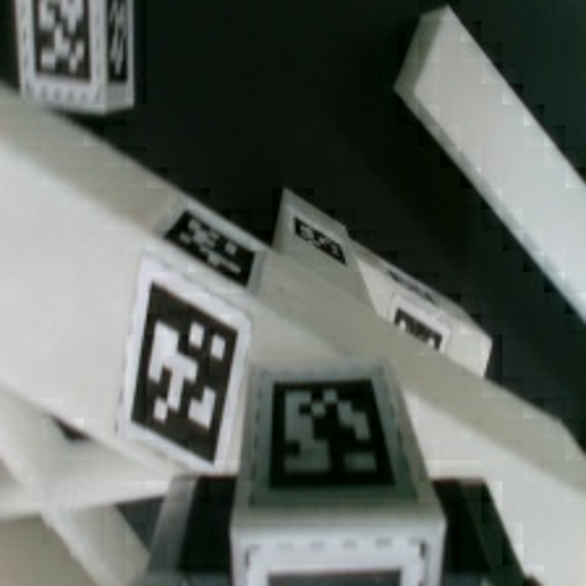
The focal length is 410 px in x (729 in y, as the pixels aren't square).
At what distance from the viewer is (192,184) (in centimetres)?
18.6

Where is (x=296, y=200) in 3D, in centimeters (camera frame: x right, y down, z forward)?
(0.0, -2.2, 18.3)

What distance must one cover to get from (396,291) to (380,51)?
0.059m

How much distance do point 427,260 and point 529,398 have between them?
6.8 cm

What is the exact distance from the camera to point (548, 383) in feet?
0.673

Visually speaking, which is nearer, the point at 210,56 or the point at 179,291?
the point at 179,291

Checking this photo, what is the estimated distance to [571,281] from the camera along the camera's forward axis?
0.534 feet

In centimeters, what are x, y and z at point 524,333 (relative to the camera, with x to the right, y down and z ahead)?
(11.0, 1.2, 20.1)

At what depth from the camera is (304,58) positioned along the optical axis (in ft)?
0.586

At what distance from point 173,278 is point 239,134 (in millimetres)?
89

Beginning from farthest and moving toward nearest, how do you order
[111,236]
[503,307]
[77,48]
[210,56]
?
[503,307] > [210,56] > [77,48] > [111,236]

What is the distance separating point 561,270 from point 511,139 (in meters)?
0.037

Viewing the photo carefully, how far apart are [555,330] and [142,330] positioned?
191 mm

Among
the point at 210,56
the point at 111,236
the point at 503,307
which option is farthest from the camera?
the point at 503,307

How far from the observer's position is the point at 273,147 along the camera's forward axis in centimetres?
18.4

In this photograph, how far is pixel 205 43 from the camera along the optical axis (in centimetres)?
17.7

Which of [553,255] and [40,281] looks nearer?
[40,281]

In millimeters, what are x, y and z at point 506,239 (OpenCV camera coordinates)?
(97, -13, 193)

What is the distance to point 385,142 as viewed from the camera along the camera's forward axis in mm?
185

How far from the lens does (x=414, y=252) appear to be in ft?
0.634

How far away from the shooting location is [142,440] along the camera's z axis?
108 millimetres
